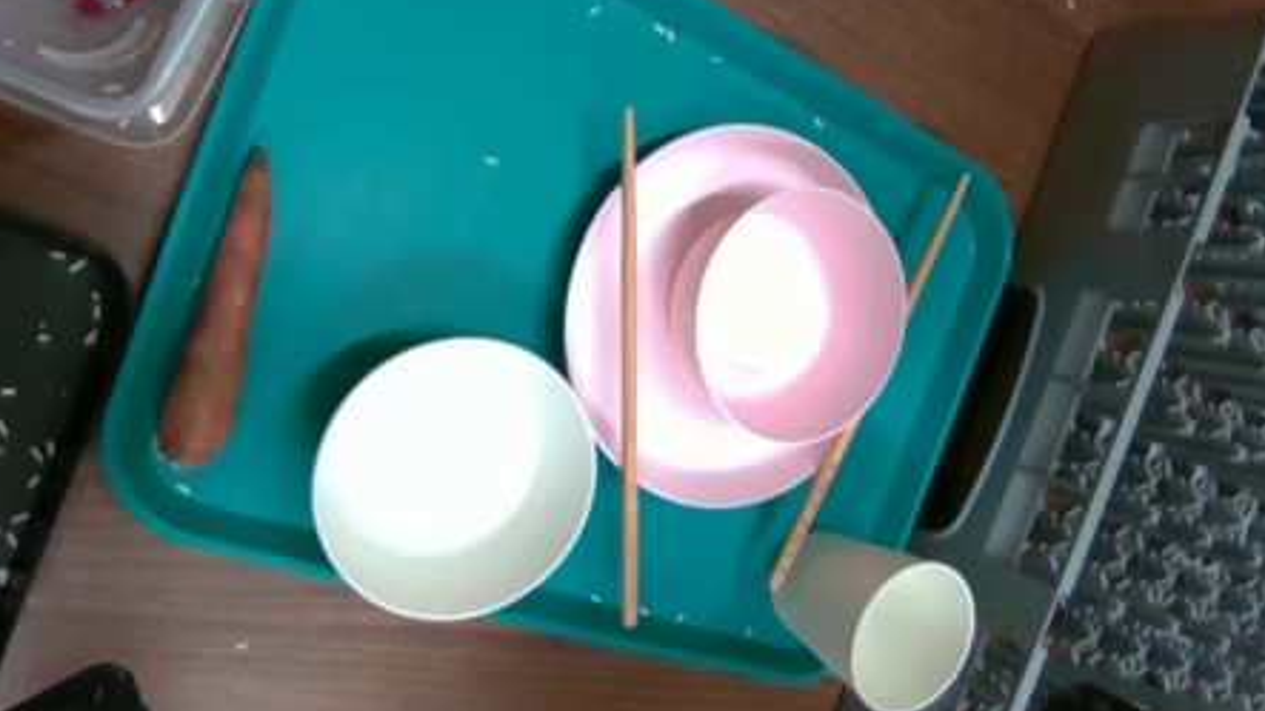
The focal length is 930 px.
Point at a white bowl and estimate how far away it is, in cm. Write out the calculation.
Pixel: (455, 472)
Edge pixels: (315, 479), (595, 479)
Size in the image = 595 - 315 = 280 px
True size ≈ 11.8 cm
Distance from the camera = focal length * true size / size in the image = 930 * 11.8 / 280 = 39.2 cm
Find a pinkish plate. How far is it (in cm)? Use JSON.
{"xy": [726, 167], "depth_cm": 44.3}
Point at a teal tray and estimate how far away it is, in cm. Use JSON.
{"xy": [461, 32], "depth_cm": 39.5}
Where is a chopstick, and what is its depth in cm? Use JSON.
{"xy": [815, 501], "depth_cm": 47.8}
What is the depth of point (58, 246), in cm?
34.7
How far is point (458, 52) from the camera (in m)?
0.396
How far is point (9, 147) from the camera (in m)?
0.339
